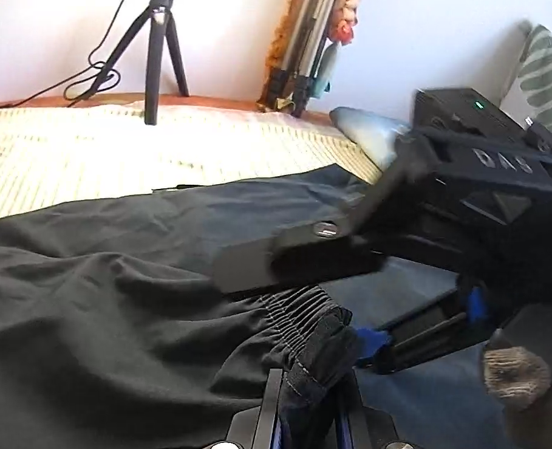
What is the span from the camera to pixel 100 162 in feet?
1.009

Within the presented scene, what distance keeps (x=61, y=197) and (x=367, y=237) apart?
0.241 metres

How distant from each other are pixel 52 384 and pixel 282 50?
0.543 metres

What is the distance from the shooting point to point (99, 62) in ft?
1.507

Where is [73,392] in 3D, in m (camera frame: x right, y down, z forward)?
(-0.099, 0.075, 0.146)

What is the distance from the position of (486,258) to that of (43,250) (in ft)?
0.750

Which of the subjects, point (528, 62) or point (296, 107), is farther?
point (528, 62)

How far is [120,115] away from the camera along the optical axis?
41.2 centimetres

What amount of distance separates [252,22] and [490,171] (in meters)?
0.544

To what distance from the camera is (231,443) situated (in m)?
0.077

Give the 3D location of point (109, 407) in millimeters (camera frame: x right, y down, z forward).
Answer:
(-80, 81, 144)

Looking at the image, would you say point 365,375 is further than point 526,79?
No

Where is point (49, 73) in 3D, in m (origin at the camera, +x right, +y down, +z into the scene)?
(-0.338, -0.237, 0.448)

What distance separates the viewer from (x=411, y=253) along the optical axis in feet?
0.345

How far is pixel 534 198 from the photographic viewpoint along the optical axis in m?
0.091

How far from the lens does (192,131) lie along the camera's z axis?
0.413m

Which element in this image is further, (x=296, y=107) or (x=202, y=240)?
(x=296, y=107)

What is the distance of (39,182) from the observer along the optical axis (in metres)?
0.262

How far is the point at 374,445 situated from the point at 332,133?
0.516m

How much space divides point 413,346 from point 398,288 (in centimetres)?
8.4

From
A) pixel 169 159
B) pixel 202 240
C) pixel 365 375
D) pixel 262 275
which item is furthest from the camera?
pixel 169 159

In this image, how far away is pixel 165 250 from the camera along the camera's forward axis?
215 mm

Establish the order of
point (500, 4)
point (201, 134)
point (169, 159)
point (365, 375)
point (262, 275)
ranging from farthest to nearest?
point (500, 4)
point (201, 134)
point (169, 159)
point (365, 375)
point (262, 275)
